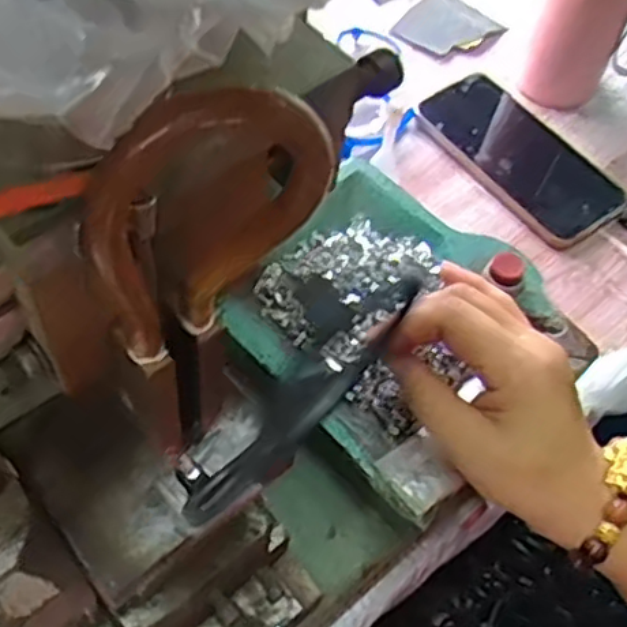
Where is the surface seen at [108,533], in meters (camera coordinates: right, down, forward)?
(-0.067, 0.071, 0.258)

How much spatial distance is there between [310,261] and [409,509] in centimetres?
15.5

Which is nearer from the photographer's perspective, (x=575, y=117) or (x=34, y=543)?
(x=34, y=543)

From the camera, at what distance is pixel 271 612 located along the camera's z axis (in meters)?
0.357

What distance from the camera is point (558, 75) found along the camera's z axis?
666 millimetres

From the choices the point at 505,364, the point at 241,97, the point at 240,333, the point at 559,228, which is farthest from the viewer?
the point at 559,228

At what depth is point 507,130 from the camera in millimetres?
624

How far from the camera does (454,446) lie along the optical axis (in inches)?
14.82

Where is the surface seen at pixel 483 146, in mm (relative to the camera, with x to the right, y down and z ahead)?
(129, -128, 622)

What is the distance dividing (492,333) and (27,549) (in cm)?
21.6

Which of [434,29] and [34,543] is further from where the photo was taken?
[434,29]

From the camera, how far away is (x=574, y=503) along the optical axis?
0.375 meters

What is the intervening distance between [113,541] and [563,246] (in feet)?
1.368

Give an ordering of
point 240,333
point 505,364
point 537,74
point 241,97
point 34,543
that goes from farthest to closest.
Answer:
point 537,74 > point 240,333 > point 505,364 > point 34,543 > point 241,97

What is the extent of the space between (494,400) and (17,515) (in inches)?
8.42

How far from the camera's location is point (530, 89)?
2.240 ft

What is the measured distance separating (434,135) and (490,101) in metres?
0.055

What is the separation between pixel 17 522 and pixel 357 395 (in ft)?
0.717

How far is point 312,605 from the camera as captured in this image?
14.69 inches

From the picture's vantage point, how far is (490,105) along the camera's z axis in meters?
0.632

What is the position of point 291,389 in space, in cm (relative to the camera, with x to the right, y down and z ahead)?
(-1.2, 3.9, 41.7)

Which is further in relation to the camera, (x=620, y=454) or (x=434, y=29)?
(x=434, y=29)

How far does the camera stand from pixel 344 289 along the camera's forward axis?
460 millimetres
